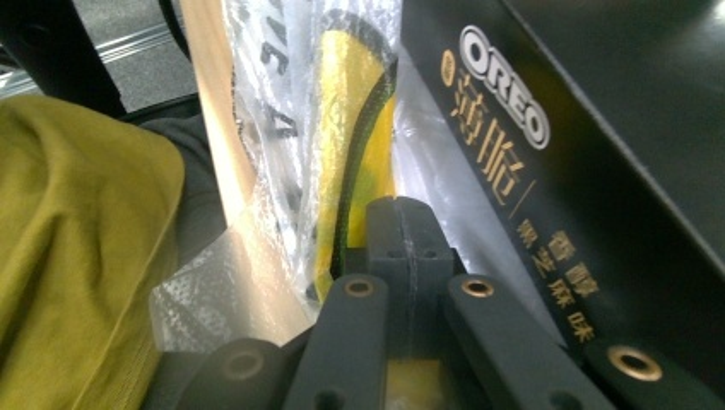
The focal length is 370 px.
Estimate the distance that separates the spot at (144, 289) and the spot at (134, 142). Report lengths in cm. Best guess: 11.2 centimetres.
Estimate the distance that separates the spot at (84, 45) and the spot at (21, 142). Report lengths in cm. Best guess: 16.2 centimetres.
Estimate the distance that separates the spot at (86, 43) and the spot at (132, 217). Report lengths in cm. Best guess: 22.7 centimetres.
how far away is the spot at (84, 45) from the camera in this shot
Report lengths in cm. 32.4 centimetres from the camera.
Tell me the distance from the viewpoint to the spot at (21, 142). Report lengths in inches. The depth is 8.3 inches.
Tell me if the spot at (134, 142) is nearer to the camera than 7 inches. Nope
